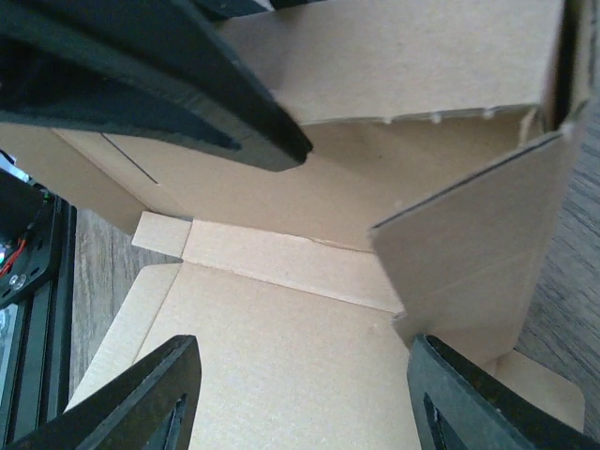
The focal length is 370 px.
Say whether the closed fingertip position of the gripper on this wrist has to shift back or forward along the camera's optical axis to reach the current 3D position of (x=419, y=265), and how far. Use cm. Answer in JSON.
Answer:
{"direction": "back", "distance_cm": 2.3}

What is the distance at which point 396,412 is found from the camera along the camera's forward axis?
152 millimetres

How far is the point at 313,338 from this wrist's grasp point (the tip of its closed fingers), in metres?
0.094

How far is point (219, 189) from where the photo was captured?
0.177m

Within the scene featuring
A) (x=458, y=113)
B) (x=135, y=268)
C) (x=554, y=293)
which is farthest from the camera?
(x=135, y=268)

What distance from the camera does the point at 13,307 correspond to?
0.336 meters

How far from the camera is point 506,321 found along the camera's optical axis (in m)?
0.103

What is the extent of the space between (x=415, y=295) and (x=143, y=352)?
0.675 feet

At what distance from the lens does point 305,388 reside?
175mm

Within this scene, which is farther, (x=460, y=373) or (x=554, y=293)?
(x=554, y=293)

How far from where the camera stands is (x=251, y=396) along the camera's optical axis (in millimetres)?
185

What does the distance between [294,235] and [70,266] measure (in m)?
0.241

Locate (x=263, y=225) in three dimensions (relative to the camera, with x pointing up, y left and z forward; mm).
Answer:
(0, 20, 215)

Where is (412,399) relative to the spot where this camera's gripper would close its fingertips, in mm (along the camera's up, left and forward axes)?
(-12, -29, 2)

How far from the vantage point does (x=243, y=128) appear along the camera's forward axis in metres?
0.072

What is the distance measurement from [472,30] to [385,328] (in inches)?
5.52

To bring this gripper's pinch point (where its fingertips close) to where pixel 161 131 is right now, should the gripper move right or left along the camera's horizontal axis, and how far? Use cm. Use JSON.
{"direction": "left", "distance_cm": 3.3}

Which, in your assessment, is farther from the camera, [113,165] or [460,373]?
[113,165]

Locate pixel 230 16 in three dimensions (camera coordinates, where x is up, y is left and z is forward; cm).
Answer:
(5.4, 1.7, 9.3)

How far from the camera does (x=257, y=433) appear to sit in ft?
0.569

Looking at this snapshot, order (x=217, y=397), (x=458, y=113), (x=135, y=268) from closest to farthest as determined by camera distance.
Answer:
(x=458, y=113) → (x=217, y=397) → (x=135, y=268)

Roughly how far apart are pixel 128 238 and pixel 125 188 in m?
0.085

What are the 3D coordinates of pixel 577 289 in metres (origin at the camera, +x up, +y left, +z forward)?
(-0.026, -0.112, 0.145)

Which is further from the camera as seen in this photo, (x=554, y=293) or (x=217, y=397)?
(x=217, y=397)

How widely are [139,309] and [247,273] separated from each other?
3.57 inches

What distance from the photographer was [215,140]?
0.086 meters

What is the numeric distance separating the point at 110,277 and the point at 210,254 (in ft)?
0.360
